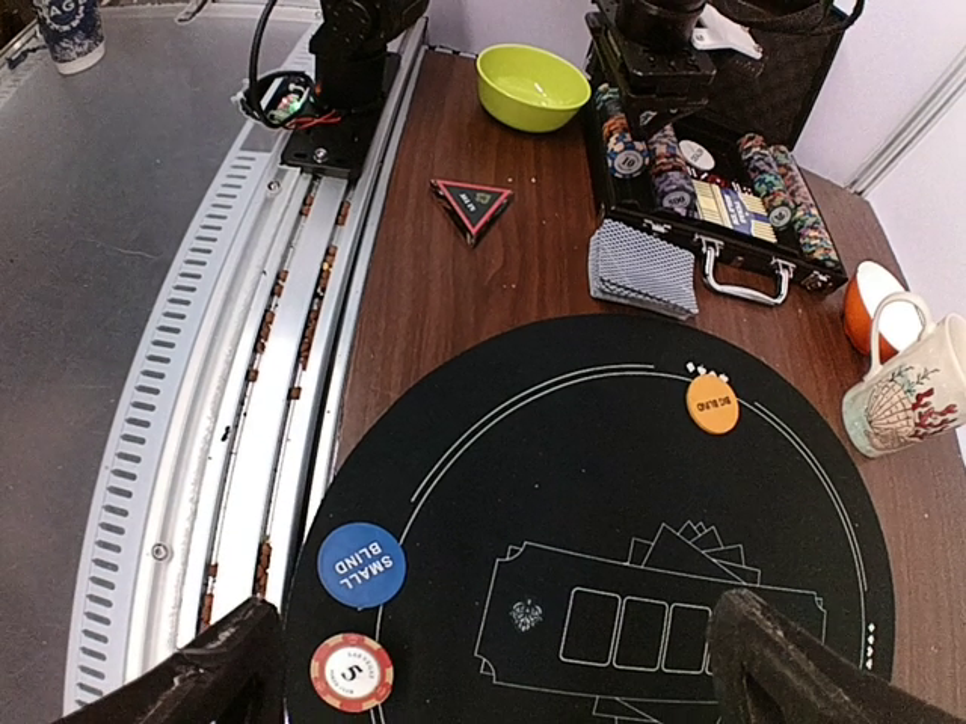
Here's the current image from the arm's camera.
left/right distance from the fingertips to the orange disc marked BIG BLIND near <713, 400>
(Unit: cm) Answer: 16.9 centimeters right.
Which way must you shift to be aligned with the mug near <910, 398>: left or right? Answer: Right.
Moving forward 10 centimeters along where it's aimed, does the hand stay short of the mug near <910, 398>? (Y/N) Answer: Y.
Measured only along the gripper's pointing direction, how far away from the fingertips is the orange disc marked BIG BLIND near <713, 400>, in cm? Answer: Approx. 26.2 centimeters.
